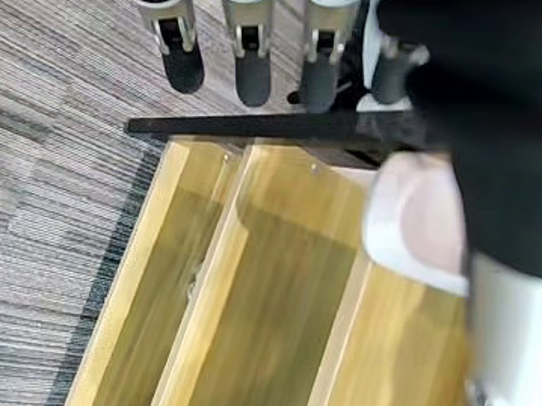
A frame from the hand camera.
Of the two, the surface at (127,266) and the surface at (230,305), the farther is the surface at (127,266).
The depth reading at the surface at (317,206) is 0.517m.
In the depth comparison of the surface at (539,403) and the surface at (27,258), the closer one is the surface at (539,403).
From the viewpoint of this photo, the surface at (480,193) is 0.064m away.
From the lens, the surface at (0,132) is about 0.591m away.
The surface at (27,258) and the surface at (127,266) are 0.128m apart.
